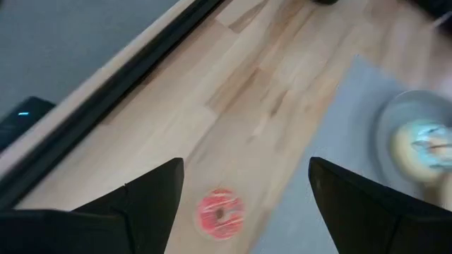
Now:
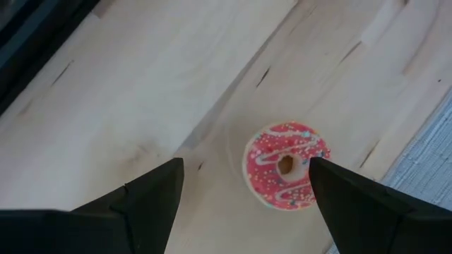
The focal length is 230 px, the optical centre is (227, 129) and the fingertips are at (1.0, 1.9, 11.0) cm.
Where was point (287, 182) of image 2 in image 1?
[220, 222]
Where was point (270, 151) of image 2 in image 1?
[210, 204]
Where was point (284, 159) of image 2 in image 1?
[218, 209]
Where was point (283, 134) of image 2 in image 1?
[216, 195]
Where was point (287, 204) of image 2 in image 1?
[220, 235]
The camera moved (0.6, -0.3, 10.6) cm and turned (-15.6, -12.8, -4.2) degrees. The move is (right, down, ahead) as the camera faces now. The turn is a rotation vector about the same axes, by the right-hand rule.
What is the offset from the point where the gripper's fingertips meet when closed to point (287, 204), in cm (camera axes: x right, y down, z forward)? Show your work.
Match in image 1: (220, 235)
Lens distortion: small
Corrected for the turn = (220, 235) rotated by (15.6, 12.8, 4.2) degrees = (266, 168)
Parallax in y = 168 − 204 = -36 px
Pixels from centre = 168 − 129 = 39 px
Depth = (focal length × move down − pixels from centre × move ahead) ÷ parallax = (230 × (-0.3) − 39 × 10.6) ÷ (-36) = (-69 − 413.4) ÷ (-36) = -482.4 ÷ (-36) = 13.4 cm
Right of the camera = (x − centre x) × depth ÷ focal length = (287 − 227) × 13.4 ÷ 230 = 3.5 cm
Down from the camera = (y − centre y) × depth ÷ focal length = (204 − 129) × 13.4 ÷ 230 = 4.4 cm
Offset = (right, down, depth) − fingertips = (3.5, 4.4, 13.4) − (1.0, 1.9, 11.0) = (2.5, 2.5, 2.4) cm
Would closing now pinch that exact spot? no
